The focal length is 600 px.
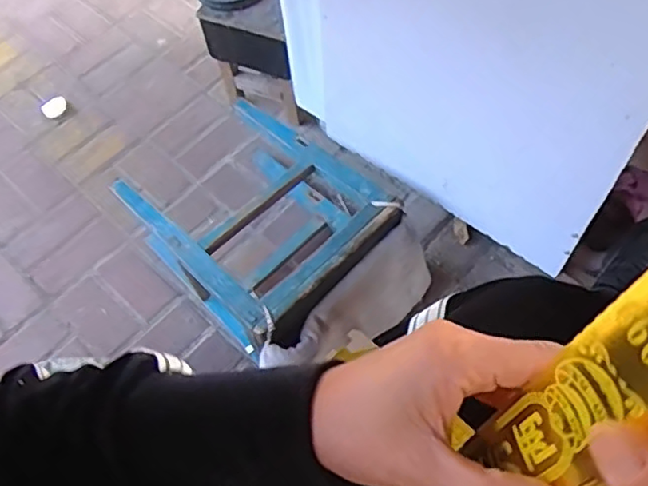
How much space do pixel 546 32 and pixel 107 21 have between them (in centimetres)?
142.3

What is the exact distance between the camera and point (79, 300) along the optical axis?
124.3cm

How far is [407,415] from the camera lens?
244 millimetres

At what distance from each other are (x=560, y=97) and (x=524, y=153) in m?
0.103

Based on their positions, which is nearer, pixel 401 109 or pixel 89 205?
pixel 401 109

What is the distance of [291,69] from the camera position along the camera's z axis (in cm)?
125.7

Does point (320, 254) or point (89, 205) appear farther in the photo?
point (89, 205)

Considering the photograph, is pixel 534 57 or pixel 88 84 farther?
pixel 88 84

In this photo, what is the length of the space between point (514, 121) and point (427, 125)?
17.3 centimetres

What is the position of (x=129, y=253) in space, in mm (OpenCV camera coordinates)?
(-418, 23, 1278)

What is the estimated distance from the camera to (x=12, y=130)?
1.488 metres

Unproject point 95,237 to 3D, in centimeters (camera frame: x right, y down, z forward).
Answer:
(-50.8, -1.3, 132.4)

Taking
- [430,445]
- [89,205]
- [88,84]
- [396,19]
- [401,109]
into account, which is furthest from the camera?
[88,84]

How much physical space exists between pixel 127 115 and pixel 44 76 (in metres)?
0.317

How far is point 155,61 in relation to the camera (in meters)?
1.640

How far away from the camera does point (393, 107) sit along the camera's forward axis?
105.2 cm

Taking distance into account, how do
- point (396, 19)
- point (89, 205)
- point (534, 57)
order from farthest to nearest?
point (89, 205) → point (396, 19) → point (534, 57)

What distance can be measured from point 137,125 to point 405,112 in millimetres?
776

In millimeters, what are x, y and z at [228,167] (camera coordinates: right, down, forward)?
(-228, -180, 1420)

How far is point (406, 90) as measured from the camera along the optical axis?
1.008 metres

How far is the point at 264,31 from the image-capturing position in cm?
126.4

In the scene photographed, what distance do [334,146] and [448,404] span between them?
1.225 meters

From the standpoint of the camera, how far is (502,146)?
0.930m
